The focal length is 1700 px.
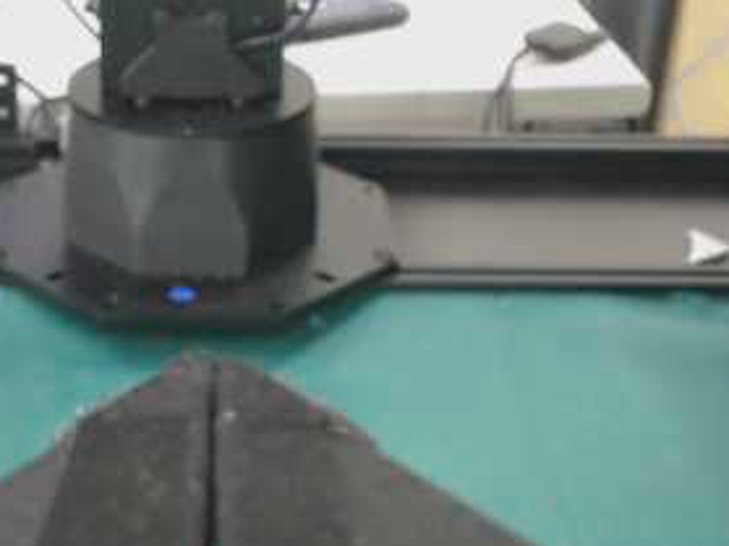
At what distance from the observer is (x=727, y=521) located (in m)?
0.675

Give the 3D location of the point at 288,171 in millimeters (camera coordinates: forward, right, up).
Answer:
(795, -35, 47)

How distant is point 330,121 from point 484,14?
8.70 inches

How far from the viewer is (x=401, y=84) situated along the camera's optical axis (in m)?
1.232

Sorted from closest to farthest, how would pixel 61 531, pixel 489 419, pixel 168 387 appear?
pixel 61 531, pixel 168 387, pixel 489 419

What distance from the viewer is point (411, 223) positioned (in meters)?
0.897

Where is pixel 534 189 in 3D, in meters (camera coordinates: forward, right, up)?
(0.944, 0.092, 0.045)

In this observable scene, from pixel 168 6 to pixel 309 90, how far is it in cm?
9.4

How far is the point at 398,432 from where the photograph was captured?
716 millimetres

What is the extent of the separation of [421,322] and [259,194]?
9.7 centimetres

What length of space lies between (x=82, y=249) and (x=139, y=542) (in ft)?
2.325

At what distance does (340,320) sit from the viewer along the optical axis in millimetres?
798

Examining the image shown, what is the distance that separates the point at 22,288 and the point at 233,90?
139mm

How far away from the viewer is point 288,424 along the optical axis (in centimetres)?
12.9

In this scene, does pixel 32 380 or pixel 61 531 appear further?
pixel 32 380

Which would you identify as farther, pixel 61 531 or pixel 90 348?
pixel 90 348

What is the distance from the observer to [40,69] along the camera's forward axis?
3.908ft

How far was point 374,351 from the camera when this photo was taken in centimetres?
77.6

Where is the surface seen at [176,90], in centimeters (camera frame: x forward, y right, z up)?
(77.8, -8.6, 8.4)

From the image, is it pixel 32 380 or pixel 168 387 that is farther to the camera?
pixel 32 380

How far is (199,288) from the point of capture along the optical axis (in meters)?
0.778

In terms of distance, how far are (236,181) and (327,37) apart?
1.802ft

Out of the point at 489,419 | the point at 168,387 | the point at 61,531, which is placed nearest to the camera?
the point at 61,531
